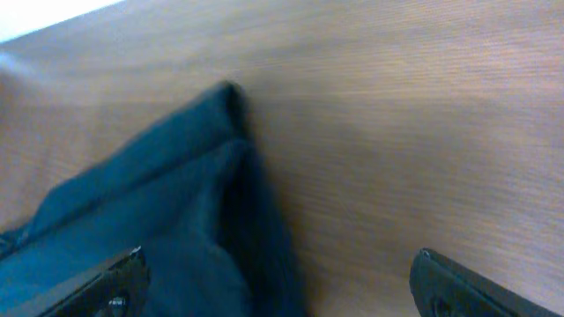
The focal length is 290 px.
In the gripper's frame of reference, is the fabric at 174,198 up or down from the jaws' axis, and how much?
The gripper should go 43 mm down.
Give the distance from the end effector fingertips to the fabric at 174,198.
138 mm in a straight line.
